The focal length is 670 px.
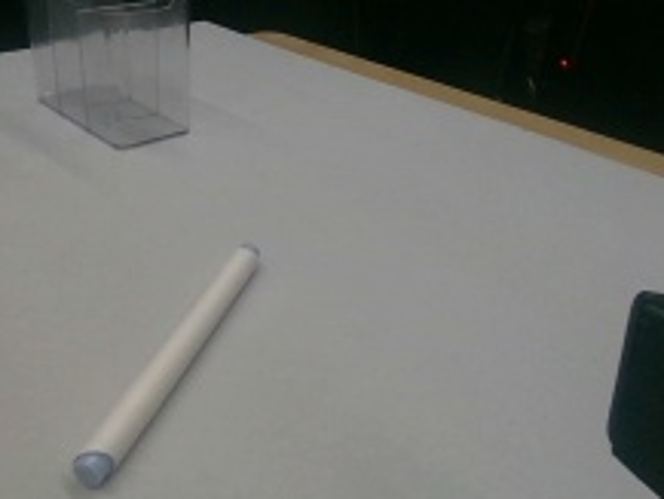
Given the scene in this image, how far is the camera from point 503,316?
1.016ft

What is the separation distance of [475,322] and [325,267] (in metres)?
0.073

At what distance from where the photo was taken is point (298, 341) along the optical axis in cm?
27.4

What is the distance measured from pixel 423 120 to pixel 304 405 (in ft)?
1.076

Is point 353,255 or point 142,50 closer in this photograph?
point 353,255

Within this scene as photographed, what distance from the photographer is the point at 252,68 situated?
608 mm

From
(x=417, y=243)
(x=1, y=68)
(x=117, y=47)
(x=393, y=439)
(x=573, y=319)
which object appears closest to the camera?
(x=393, y=439)

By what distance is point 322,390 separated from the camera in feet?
0.823

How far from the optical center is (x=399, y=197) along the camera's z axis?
404 mm

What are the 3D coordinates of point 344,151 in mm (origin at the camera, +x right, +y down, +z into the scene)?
(7, -66, 458)

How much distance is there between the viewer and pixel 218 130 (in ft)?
1.548

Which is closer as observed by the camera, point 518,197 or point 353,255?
point 353,255

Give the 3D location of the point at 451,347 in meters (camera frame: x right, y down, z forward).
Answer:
(0.048, 0.041, 0.285)

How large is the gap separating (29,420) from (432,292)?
18.7 cm

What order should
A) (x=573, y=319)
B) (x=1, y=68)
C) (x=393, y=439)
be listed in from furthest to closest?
(x=1, y=68) > (x=573, y=319) > (x=393, y=439)

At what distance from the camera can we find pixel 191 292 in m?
0.294

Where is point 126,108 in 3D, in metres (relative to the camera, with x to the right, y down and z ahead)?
(-0.136, -0.094, 0.429)

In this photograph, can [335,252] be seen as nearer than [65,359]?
No

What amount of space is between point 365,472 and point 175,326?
0.101 metres

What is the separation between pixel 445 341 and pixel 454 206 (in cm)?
13.1

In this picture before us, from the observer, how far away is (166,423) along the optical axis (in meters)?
0.224

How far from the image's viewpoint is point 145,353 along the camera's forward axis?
0.254m

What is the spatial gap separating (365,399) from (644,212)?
249 millimetres
